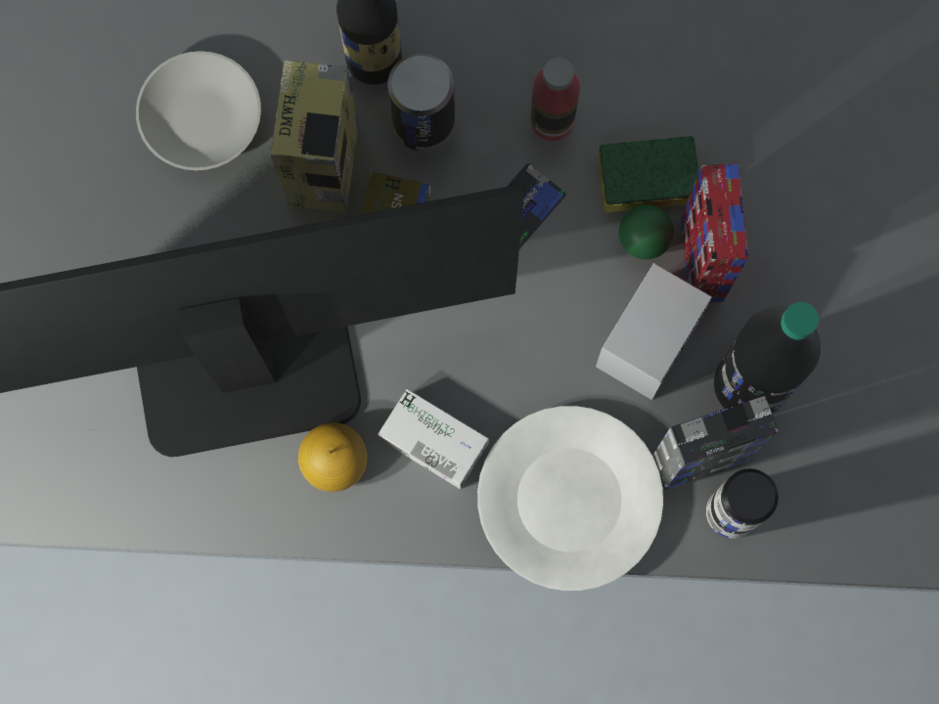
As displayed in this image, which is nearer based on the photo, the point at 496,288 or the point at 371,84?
the point at 496,288

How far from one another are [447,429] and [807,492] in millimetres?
372

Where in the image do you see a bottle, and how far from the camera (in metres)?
(555,100), 1.842 metres

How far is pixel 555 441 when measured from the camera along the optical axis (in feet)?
6.167

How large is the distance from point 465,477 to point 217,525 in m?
0.256

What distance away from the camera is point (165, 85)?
195.2 centimetres

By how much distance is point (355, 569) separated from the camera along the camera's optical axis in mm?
2728

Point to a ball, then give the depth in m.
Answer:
(646, 232), 1.874 m

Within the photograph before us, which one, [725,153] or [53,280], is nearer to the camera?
[53,280]

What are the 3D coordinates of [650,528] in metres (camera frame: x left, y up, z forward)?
(-0.182, -0.177, 1.849)

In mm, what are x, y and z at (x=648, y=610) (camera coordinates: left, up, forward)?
(-264, -380, 2714)

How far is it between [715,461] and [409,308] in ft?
1.085

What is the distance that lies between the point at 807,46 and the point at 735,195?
30.5 cm

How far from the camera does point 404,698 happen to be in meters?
2.689

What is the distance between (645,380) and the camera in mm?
1833

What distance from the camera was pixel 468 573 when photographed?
8.944 feet

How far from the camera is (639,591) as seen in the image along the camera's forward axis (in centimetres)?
272.0

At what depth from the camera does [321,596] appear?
8.923ft
